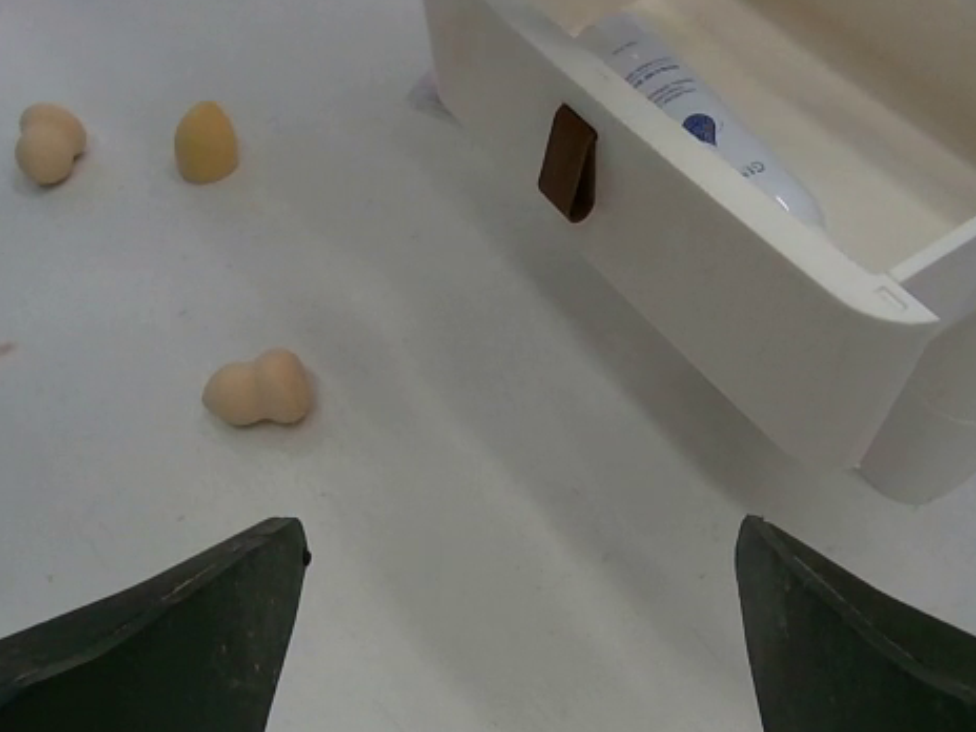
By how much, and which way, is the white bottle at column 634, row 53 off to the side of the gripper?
3 cm right.

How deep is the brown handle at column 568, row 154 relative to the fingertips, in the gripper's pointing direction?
18 cm.

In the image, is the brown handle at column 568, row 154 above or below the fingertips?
Above.

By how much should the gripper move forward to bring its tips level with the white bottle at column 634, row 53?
23 cm.

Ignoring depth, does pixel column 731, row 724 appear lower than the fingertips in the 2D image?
Yes.

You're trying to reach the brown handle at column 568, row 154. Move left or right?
Right.

